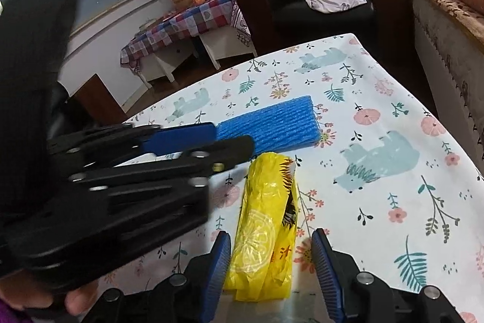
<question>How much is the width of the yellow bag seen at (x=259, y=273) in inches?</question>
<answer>1.3 in</answer>
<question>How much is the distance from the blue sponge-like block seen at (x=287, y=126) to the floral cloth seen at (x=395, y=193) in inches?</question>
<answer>3.7 in</answer>
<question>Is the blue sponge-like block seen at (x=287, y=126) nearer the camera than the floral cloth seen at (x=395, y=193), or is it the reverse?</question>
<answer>the floral cloth</answer>
